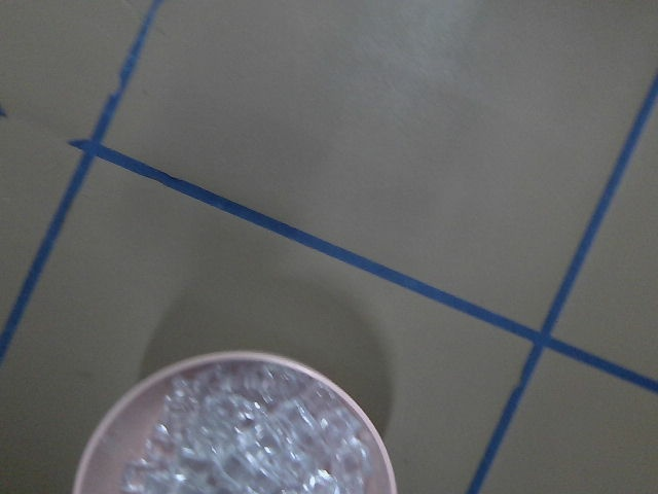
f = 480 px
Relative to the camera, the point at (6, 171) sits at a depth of 382 mm.
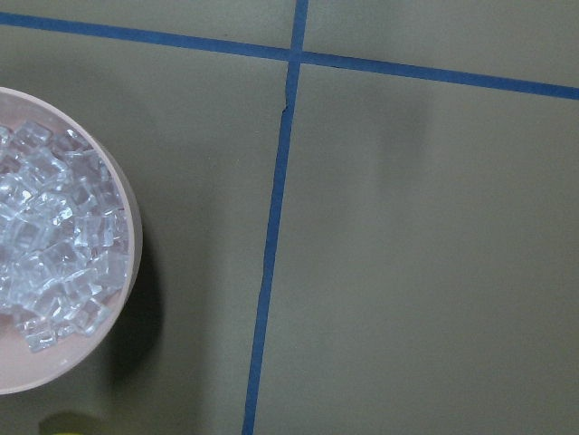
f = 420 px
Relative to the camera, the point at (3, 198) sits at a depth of 303 mm.
